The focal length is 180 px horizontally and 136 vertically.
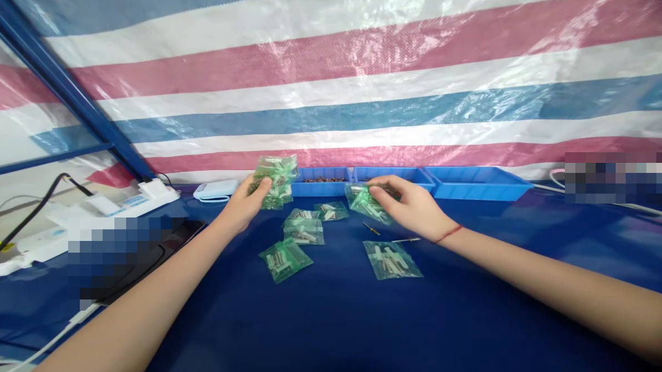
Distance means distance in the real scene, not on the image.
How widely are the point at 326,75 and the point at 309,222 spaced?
356 millimetres

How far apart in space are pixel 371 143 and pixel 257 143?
0.967 feet

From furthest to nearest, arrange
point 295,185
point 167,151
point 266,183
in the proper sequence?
1. point 167,151
2. point 295,185
3. point 266,183

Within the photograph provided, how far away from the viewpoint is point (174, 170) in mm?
468

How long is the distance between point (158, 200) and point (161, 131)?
0.765ft

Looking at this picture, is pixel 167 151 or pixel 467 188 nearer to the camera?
pixel 467 188

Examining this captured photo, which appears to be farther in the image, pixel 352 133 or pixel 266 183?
pixel 352 133

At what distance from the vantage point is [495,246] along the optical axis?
21.5 centimetres

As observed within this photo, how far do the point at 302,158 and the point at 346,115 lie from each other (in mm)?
175

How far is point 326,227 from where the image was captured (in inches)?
12.02

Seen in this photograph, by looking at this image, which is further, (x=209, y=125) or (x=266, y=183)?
(x=209, y=125)

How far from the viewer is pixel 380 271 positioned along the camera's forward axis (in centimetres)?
23.9

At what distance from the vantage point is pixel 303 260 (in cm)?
25.0

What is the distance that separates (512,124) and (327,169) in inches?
15.04

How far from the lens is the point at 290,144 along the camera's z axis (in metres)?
0.45

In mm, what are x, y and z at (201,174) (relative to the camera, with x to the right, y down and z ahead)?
(-387, -43, 473)

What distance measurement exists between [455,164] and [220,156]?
1.969ft

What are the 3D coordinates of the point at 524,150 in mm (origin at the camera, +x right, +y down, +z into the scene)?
(402, -102, 432)

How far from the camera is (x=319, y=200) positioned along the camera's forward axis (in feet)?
1.27

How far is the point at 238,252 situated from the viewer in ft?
0.90

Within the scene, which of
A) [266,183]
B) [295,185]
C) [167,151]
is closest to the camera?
[266,183]

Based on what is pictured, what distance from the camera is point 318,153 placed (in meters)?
0.46

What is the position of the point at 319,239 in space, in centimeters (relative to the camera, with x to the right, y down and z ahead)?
(-2.0, 11.2, 28.5)
